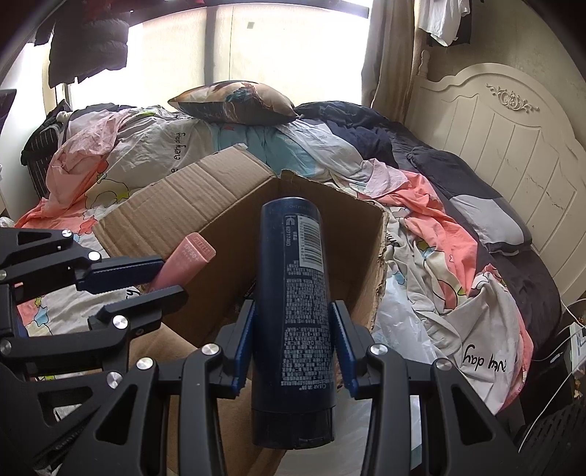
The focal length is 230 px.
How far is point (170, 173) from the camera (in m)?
0.52
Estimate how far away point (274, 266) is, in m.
0.11
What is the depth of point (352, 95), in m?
1.16
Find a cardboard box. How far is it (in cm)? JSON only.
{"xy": [216, 197], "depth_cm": 23.2}
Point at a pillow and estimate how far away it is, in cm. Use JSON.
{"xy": [249, 103], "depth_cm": 53.7}
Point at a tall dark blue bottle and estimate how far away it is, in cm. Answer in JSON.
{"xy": [293, 387], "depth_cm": 8.0}
